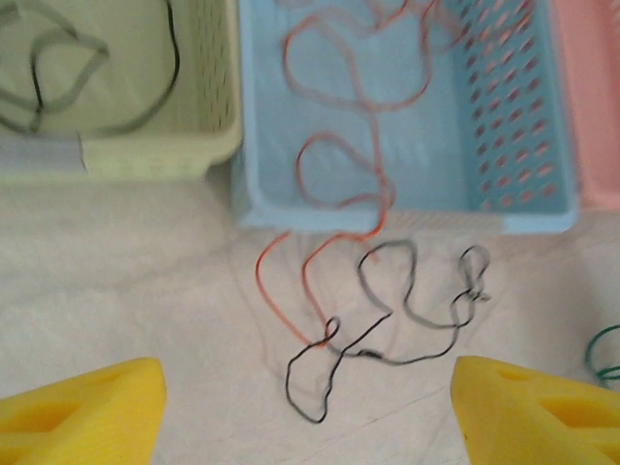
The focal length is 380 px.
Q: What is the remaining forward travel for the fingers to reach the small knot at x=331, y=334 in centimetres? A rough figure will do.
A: Something like 13 cm.
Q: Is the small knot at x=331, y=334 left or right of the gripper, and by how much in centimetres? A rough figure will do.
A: About 2 cm to the right, I think.
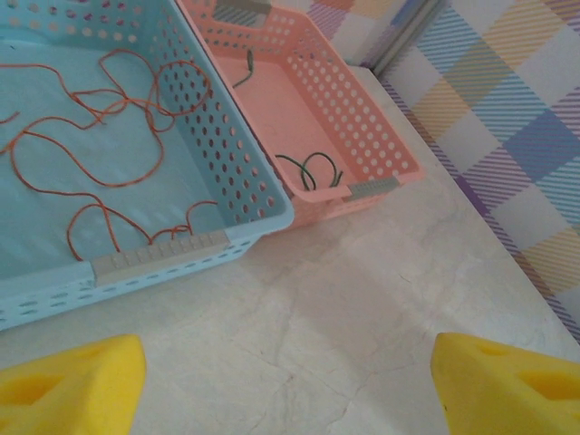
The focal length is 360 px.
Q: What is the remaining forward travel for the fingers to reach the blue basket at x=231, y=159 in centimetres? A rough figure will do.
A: Something like 24 cm.
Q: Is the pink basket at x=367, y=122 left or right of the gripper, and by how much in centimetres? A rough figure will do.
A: About 11 cm to the right, I think.
